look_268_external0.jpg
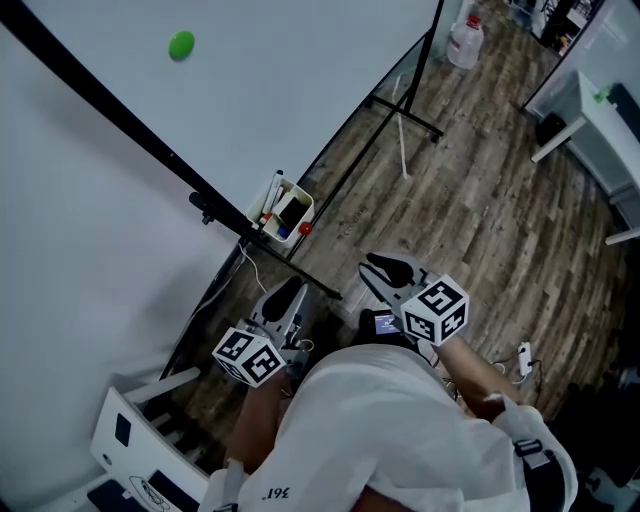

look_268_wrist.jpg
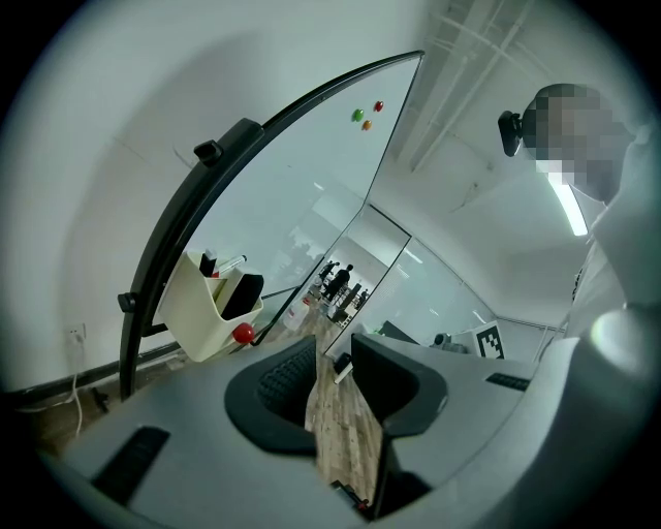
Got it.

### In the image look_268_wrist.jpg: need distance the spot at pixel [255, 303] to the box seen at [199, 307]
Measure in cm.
9 cm

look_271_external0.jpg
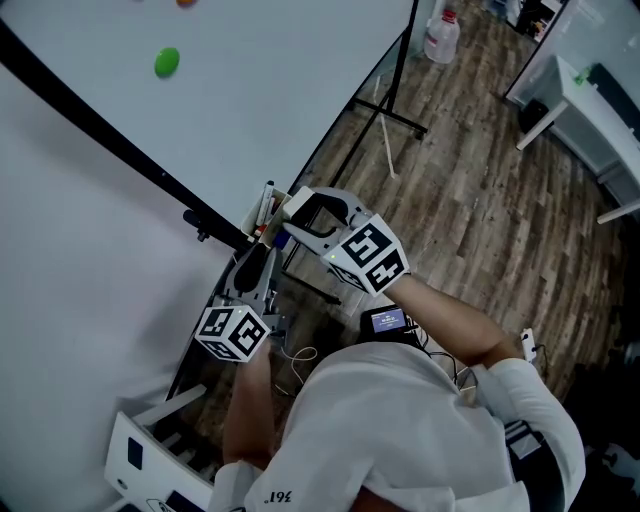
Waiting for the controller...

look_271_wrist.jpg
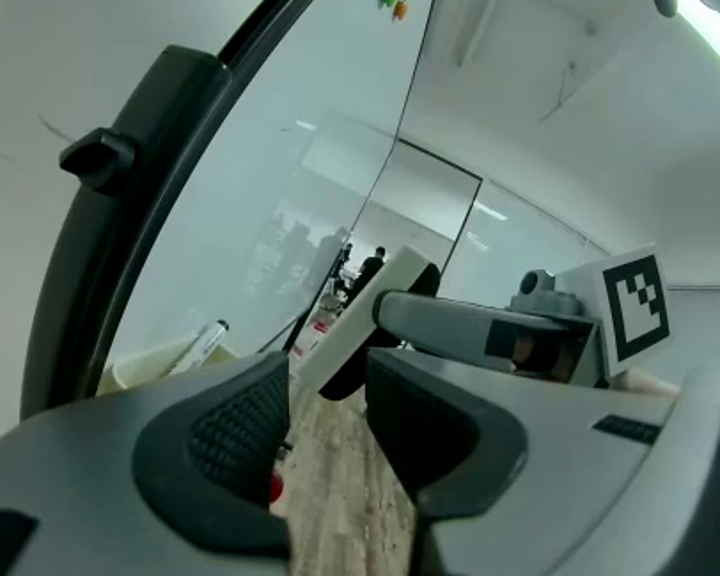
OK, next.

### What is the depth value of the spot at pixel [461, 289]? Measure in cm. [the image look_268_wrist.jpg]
224 cm

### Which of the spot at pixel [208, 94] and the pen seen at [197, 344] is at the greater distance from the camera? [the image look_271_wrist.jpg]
the pen seen at [197, 344]

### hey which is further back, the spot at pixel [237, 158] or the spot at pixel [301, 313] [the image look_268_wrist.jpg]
the spot at pixel [301, 313]

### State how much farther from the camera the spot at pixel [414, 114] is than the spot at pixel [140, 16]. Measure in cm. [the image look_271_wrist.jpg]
228 cm

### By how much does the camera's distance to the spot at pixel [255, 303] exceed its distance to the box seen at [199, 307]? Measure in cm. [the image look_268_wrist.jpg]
9 cm

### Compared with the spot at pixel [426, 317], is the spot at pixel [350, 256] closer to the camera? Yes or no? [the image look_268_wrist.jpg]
no

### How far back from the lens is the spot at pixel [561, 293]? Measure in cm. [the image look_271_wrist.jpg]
16 cm

